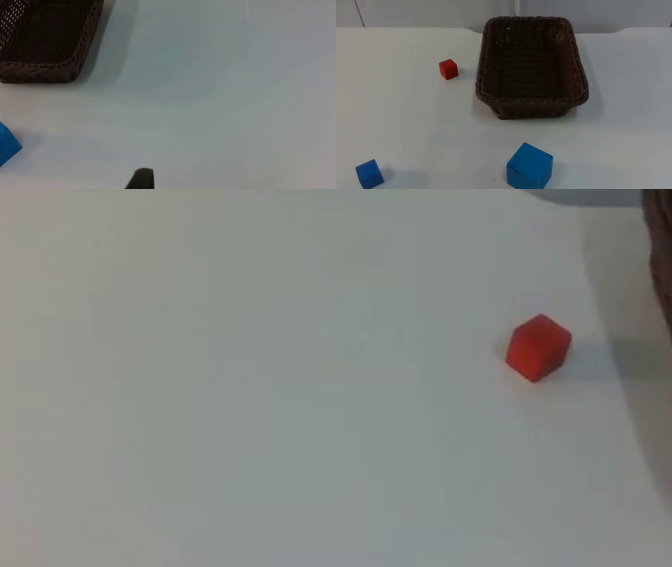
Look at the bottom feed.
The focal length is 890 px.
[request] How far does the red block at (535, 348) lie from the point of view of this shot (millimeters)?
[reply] Its depth is about 574 mm.
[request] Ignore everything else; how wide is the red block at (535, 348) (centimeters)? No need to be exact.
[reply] 4 cm or so.
